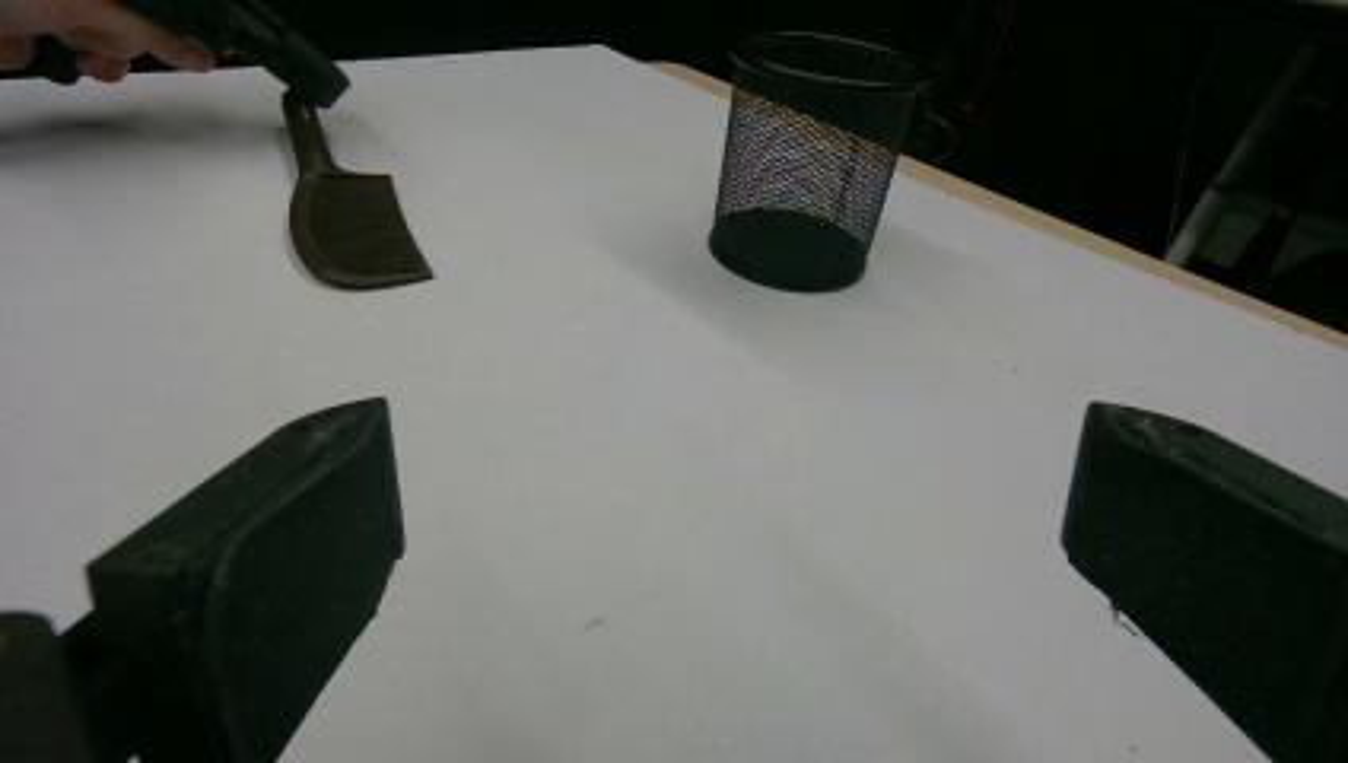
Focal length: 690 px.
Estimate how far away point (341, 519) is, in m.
0.071
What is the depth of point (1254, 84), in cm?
136.8
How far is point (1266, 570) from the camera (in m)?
0.064
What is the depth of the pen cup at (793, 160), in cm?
31.0
